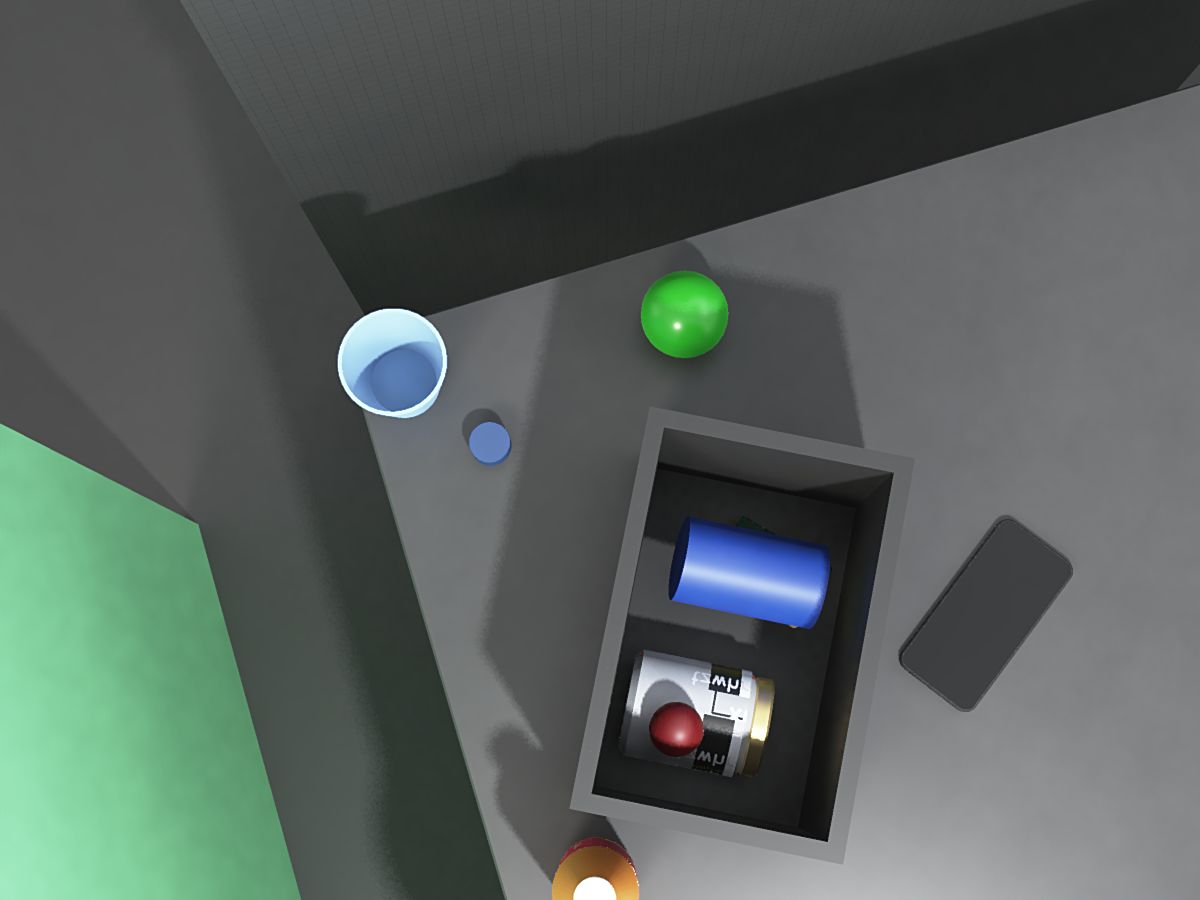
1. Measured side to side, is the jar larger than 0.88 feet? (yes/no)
No
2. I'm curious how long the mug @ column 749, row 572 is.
0.4 feet
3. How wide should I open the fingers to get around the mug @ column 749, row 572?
0.2 feet
